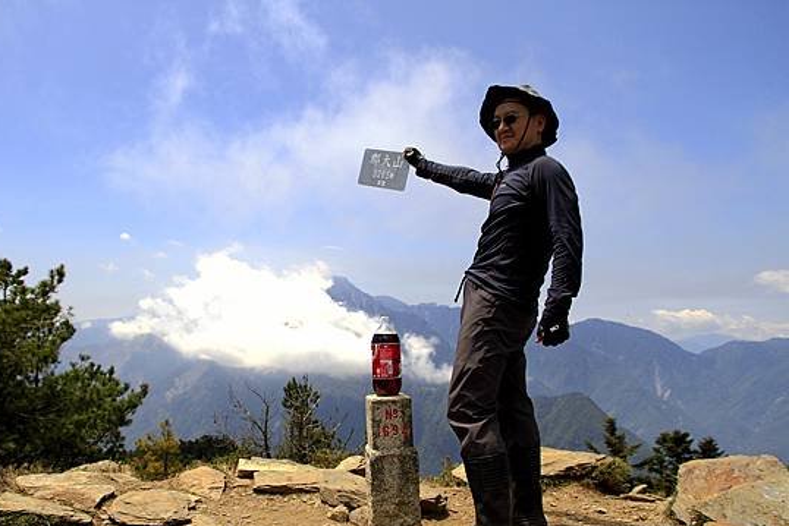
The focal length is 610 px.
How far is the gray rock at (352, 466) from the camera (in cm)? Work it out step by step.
Endpoints: (335, 466), (365, 472)
Physical size ≈ 36.9 cm
Size in pixels = √((365 − 335)² + (472 − 466)²) = 31 px
Depth = focal length × physical size / size in pixels = 610 × 36.9 / 31 = 726.1 cm
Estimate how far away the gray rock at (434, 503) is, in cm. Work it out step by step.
Endpoints: (434, 488), (434, 519)
Physical size ≈ 27.5 cm
Size in pixels = 519 − 488 = 31 px
Depth = focal length × physical size / size in pixels = 610 × 27.5 / 31 = 541.1 cm
